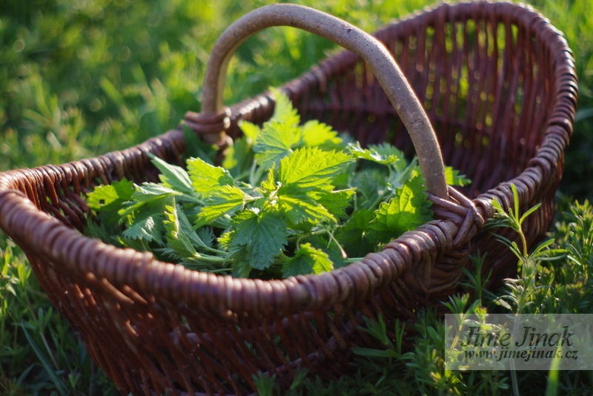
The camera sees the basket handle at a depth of 63 cm.
